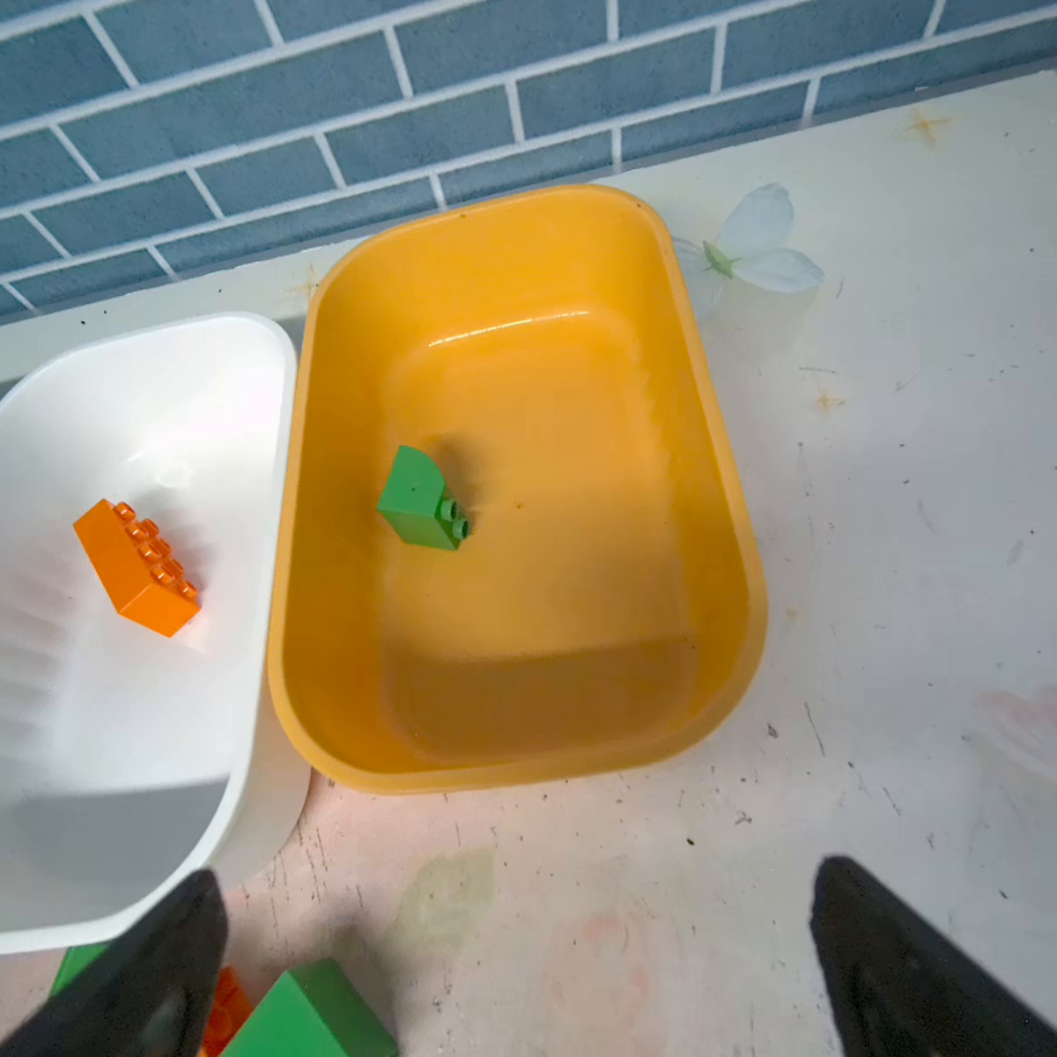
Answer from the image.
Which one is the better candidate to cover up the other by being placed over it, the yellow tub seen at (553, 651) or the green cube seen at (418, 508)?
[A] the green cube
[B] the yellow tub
B
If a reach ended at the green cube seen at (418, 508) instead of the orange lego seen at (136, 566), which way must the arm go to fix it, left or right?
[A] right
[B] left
B
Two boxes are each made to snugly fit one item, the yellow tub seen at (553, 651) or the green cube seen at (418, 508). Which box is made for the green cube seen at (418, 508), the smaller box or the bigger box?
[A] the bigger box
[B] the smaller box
B
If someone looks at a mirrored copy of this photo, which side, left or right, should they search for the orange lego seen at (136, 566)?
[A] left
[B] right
B
